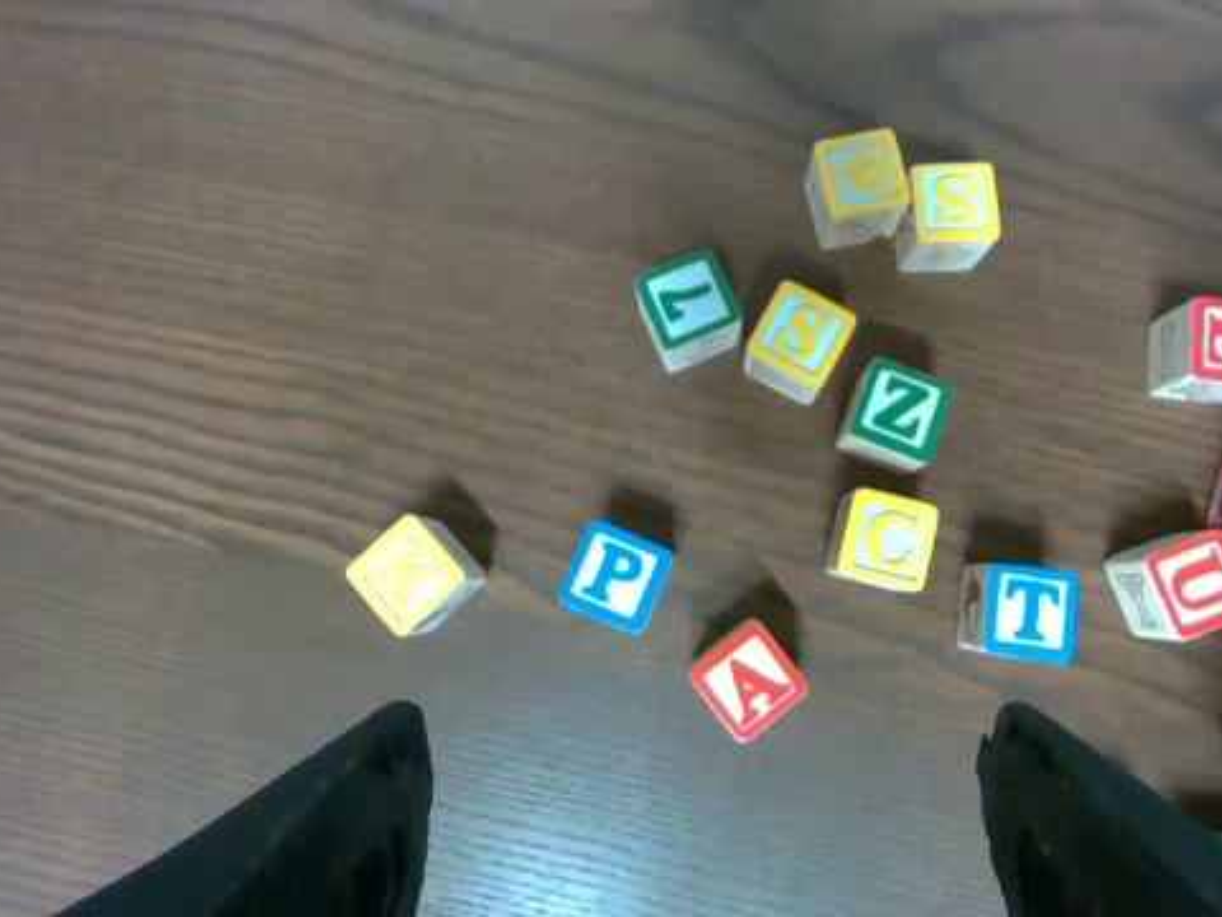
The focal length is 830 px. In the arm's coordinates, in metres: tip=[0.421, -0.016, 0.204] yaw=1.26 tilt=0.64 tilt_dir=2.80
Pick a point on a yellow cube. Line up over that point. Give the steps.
Yellow cube: at (803, 332)
Where the gripper would land: (683, 658)
Gap right in the picture ≈ 0.041 m
Gap up in the picture ≈ 0.113 m
Picture right, in the arm's axes = (cos(yaw), sin(yaw)) = (cos(1.26), sin(1.26)) = (0.306, 0.952)
Picture up, in the arm's axes = (-sin(yaw), cos(yaw)) = (-0.952, 0.306)
Move = gap right × picture right + gap up × picture up = 0.041 × (0.306, 0.952) + 0.113 × (-0.952, 0.306) = (-0.095, 0.074) m
New position = tip + move = (0.421, -0.016) + (-0.095, 0.074) = (0.326, 0.058) m
Length of the move = √((-0.095)² + 0.074²) = 0.120 m
Lined up before the move (within 0.02 m)? 0.120 ≥ 0.02, so no
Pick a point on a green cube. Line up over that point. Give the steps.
Green cube: at (683, 294)
Where the gripper would land: (683, 658)
Gap right in the picture ≈ -0.001 m
Gap up in the picture ≈ 0.127 m
Picture right, in the arm's axes = (cos(yaw), sin(yaw)) = (cos(1.26), sin(1.26)) = (0.306, 0.952)
Picture up, in the arm's axes = (-sin(yaw), cos(yaw)) = (-0.952, 0.306)
Move = gap right × picture right + gap up × picture up = -0.001 × (0.306, 0.952) + 0.127 × (-0.952, 0.306) = (-0.121, 0.038) m
New position = tip + move = (0.421, -0.016) + (-0.121, 0.038) = (0.300, 0.022) m
Length of the move = √((-0.121)² + 0.038²) = 0.127 m
Lined up before the move (within 0.02 m)? 0.127 ≥ 0.02, so no
